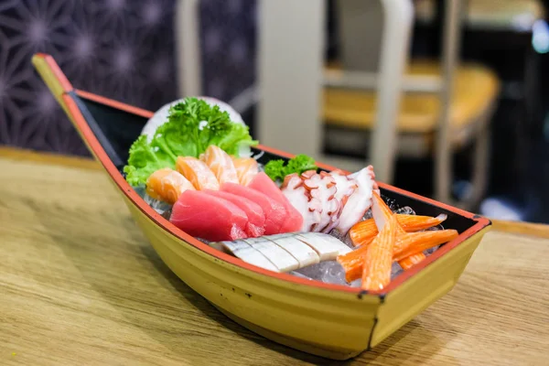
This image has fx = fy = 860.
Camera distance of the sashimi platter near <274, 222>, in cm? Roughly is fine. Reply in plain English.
The camera sees the sashimi platter near <274, 222> at a depth of 66 cm.
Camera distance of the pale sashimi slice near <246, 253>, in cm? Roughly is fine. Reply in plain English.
The camera sees the pale sashimi slice near <246, 253> at a depth of 59 cm.
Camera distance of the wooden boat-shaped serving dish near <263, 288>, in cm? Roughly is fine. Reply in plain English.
The camera sees the wooden boat-shaped serving dish near <263, 288> at a depth of 57 cm.
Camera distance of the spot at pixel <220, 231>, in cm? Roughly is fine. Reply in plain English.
The camera sees the spot at pixel <220, 231> at a depth of 65 cm.
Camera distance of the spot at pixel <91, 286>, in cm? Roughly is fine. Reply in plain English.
The camera sees the spot at pixel <91, 286> at a depth of 71 cm.
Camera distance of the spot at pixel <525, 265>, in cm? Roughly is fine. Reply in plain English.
The camera sees the spot at pixel <525, 265> at a depth of 74 cm.
